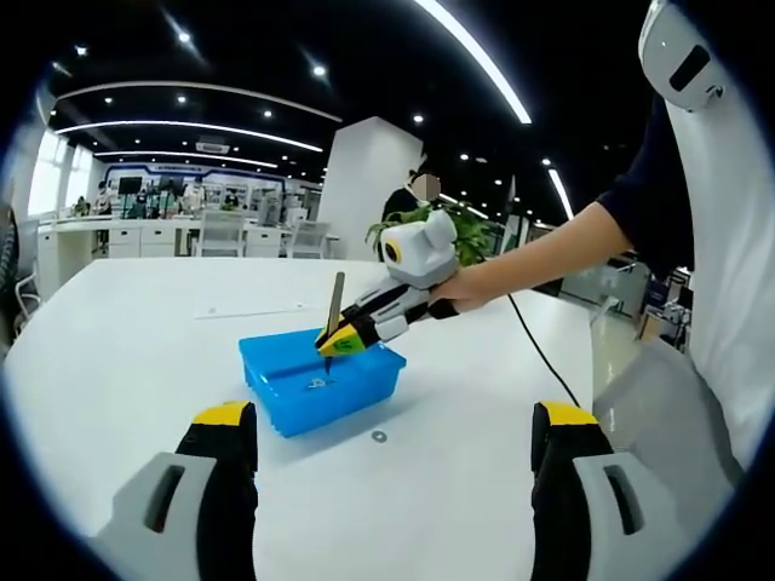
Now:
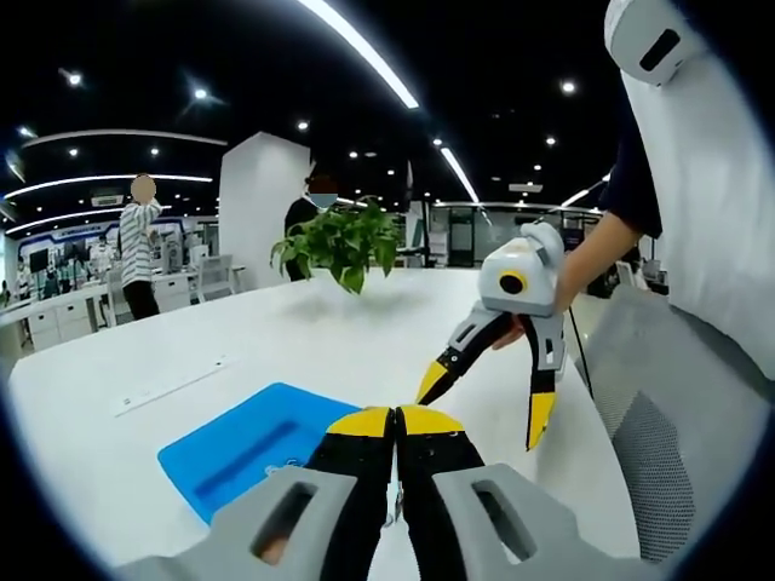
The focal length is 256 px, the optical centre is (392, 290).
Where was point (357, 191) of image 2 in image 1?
[463, 193]
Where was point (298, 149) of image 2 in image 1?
[411, 140]
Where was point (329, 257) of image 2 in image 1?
hidden
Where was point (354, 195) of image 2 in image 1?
[459, 196]
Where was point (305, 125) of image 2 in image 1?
[422, 119]
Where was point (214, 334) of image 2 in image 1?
[301, 284]
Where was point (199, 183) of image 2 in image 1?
[308, 151]
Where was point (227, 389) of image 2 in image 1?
[302, 324]
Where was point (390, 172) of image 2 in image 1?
[497, 182]
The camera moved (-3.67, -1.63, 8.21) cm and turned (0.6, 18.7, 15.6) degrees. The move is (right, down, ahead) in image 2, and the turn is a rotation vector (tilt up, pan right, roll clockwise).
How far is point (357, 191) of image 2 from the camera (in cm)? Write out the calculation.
Match in image 1: (463, 193)
Lens distortion: too large to triangulate
Estimated depth ≈ 532.1 cm
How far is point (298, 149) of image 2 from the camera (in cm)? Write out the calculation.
Match in image 1: (411, 140)
Lens distortion: too large to triangulate
Estimated depth ≈ 335.8 cm
